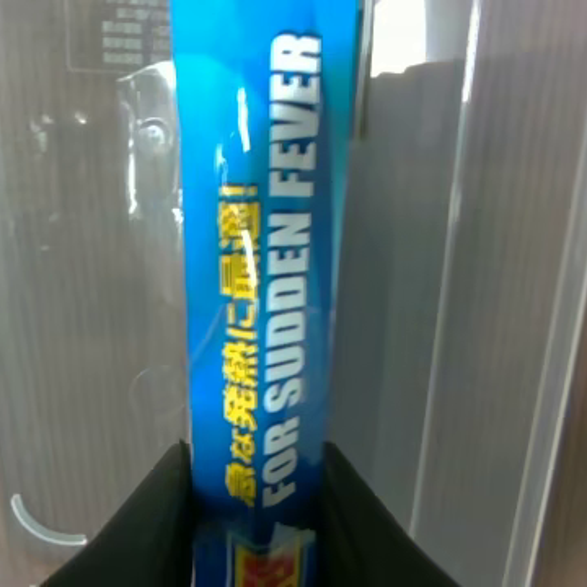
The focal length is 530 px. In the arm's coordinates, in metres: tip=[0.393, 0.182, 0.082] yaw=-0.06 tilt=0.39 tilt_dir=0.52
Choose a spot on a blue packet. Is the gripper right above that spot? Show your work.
Blue packet: pixel (248, 462)
Where the gripper would land: (166, 338)
Offset right in the picture ≈ -0.007 m (as if seen from straight overhead; perspective puts the point's pixel right of the landing spot)
Offset up in the picture ≈ 0.017 m (as if seen from straight overhead; perspective puts the point's pixel below the landing spot)
Picture right, in the arm's axes = (cos(yaw), sin(yaw)) = (cos(-0.06), sin(-0.06)) = (0.998, -0.060)
Picture up, in the arm's axes = (-sin(yaw), cos(yaw)) = (0.060, 0.998)
Move = offset right × picture right + offset up × picture up = -0.007 × (0.998, -0.060) + 0.017 × (0.060, 0.998) = (-0.006, 0.017) m
Goal = tip + move = (0.393, 0.182) + (-0.006, 0.017) = (0.387, 0.199) m
Length of the move = √((-0.006)² + 0.017²) = 0.018 m
Lined up (within 0.02 m)? 0.018 < 0.02, so yes
